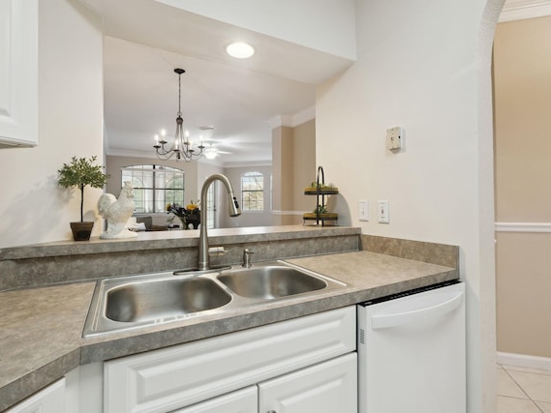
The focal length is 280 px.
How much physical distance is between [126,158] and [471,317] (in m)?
7.91

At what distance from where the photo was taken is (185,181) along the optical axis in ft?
26.9

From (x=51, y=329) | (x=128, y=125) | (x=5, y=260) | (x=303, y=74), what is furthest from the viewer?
(x=128, y=125)

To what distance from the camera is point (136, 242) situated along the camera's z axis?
118cm

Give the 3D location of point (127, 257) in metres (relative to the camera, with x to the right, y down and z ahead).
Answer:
(-0.63, 0.22, 1.19)

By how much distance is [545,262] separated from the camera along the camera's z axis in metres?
2.06

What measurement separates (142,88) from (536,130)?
153 inches

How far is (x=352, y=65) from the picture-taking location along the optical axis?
183 centimetres

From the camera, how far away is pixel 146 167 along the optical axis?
25.3 ft

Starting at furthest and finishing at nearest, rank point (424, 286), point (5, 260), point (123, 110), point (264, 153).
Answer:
point (264, 153) → point (123, 110) → point (424, 286) → point (5, 260)

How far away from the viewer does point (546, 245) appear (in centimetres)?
205

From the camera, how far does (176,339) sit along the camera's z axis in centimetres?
70

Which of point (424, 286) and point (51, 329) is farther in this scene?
point (424, 286)

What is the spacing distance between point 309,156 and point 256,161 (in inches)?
192

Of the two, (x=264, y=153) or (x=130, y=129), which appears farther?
(x=264, y=153)

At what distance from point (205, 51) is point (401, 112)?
3.76 feet

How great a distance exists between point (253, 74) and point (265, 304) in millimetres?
2789

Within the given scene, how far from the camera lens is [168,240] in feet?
4.12

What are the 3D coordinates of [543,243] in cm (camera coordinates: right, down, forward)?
(191, 26, 206)

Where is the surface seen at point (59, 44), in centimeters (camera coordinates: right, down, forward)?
(-90, -67, 115)

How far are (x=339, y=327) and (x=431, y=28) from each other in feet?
4.74

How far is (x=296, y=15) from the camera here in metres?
1.55

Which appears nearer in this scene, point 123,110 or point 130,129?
point 123,110
